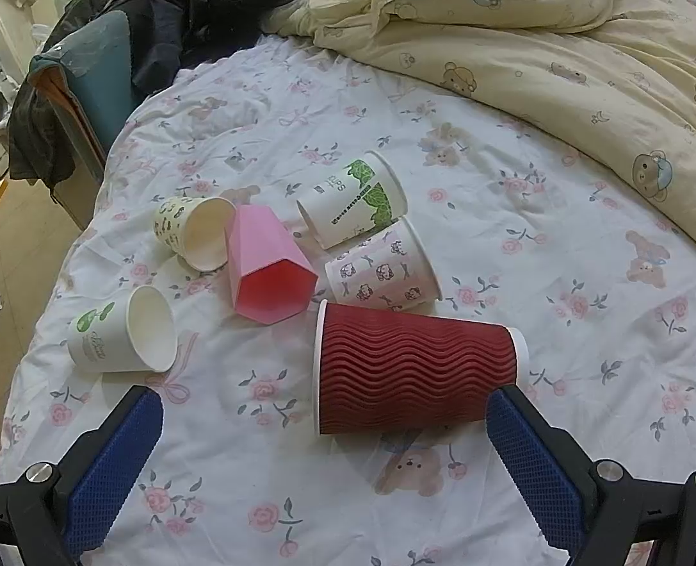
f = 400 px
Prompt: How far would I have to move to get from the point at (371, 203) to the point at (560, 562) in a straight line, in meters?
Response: 0.303 m

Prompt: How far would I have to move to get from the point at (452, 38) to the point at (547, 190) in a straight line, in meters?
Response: 0.278 m

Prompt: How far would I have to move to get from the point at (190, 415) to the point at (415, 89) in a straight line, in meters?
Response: 0.505 m

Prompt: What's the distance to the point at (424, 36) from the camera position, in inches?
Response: 19.3 in

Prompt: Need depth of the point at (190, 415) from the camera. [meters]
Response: 0.270 m

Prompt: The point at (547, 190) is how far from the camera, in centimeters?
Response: 35.8 cm

